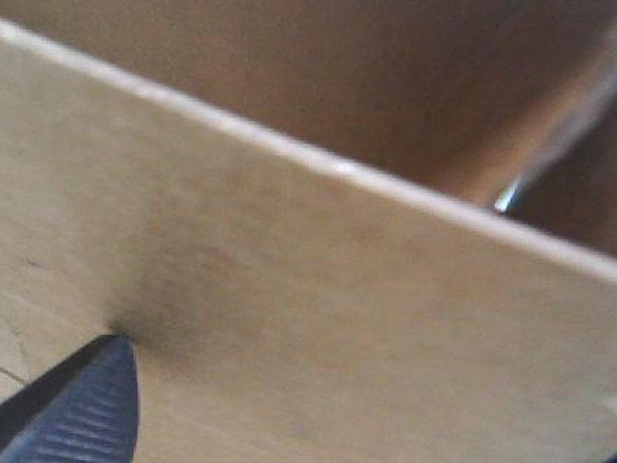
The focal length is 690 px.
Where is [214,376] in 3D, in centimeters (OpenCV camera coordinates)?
(-1.6, 2.5, 12.1)

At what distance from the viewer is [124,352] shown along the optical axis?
116mm

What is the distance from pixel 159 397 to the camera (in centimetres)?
13.8

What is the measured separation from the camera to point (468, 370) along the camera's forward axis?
0.09m

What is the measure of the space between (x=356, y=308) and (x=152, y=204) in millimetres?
29

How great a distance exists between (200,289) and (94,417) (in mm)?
25

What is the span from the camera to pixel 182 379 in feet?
0.41

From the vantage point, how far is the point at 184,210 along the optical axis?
8.7cm

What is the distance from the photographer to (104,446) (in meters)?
0.11

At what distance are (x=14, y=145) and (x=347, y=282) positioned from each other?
0.05 m

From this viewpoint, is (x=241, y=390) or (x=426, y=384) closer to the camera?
(x=426, y=384)

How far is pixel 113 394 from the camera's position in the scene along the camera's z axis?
0.367 ft

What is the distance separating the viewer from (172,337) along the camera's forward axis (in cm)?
11.5

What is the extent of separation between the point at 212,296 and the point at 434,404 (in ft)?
0.11

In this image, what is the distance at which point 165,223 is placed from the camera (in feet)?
0.30

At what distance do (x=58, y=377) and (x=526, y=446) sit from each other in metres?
0.07

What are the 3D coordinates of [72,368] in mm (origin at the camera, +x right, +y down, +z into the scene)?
(-35, 20, 106)

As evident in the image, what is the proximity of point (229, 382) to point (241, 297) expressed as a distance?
28 millimetres

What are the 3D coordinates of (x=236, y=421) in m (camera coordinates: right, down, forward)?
(-0.013, 0.035, 0.131)

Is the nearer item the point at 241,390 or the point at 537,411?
the point at 537,411

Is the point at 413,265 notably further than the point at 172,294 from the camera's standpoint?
No
